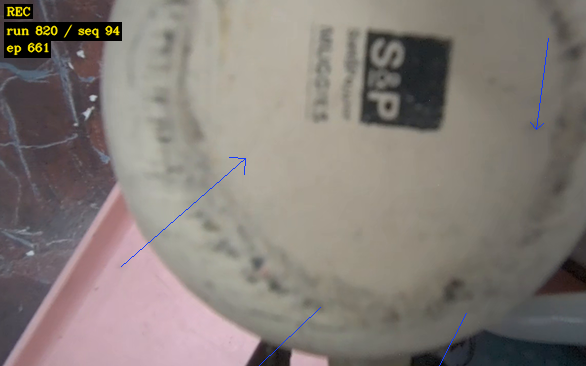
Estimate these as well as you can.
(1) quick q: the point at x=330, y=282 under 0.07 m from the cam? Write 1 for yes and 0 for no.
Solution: 1
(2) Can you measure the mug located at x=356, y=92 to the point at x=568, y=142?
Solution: 0.027 m.
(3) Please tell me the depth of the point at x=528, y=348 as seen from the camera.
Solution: 0.101 m.
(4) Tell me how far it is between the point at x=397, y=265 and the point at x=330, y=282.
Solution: 0.009 m.
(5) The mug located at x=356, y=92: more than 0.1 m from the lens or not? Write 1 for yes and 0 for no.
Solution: 0
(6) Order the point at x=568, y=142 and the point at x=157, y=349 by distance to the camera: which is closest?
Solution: The point at x=568, y=142.
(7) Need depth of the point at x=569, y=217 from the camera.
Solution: 0.042 m.
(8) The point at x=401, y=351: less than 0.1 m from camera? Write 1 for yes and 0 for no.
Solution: 1
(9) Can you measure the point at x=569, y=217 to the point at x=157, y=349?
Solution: 0.153 m.
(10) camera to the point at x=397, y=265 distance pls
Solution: 0.045 m.
